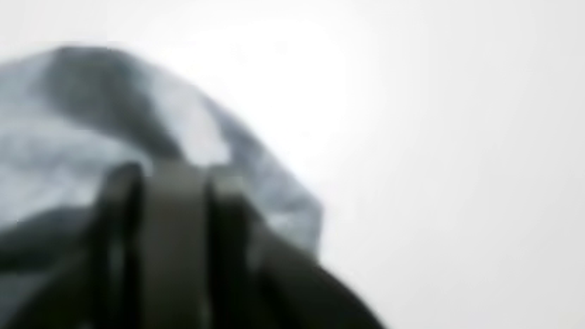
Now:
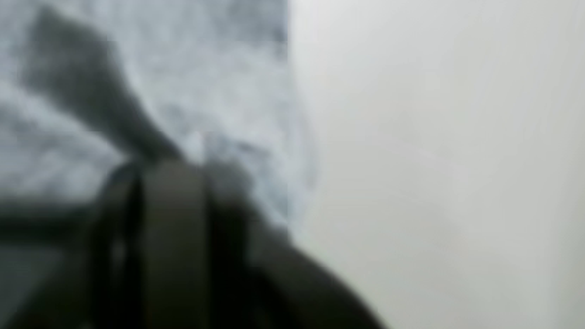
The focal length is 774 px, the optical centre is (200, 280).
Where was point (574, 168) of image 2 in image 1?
out of view
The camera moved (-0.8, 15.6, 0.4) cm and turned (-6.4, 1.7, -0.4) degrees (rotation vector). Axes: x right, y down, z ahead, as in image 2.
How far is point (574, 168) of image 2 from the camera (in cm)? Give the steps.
Same point in image 1: out of view, so can't triangulate
Estimated depth ≈ 30.7 cm
